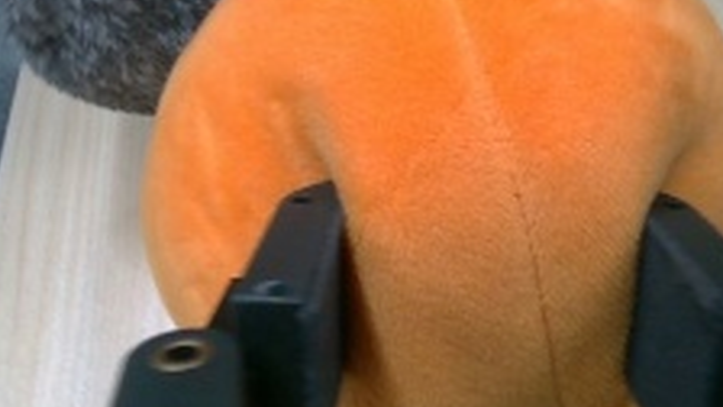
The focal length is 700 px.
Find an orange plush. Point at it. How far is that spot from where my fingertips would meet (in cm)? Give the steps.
Where the fingertips would meet: pixel (465, 225), depth ~ 11.2 cm
Orange plush: pixel (463, 59), depth ~ 8.6 cm
Forward = object depth - fingertip depth = 8.6 - 11.2 = -2.6 cm
Right of the fingertips ~ -0.2 cm
Down from the fingertips ~ -2.2 cm
Straight-line distance = sqrt(forward**2 + right**2 + down**2) = sqrt((-2.6)**2 + (-0.2)**2 + (-2.2)**2) = 3.4 cm
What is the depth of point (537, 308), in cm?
8.4
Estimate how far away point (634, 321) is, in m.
0.087
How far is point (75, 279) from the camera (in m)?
0.202
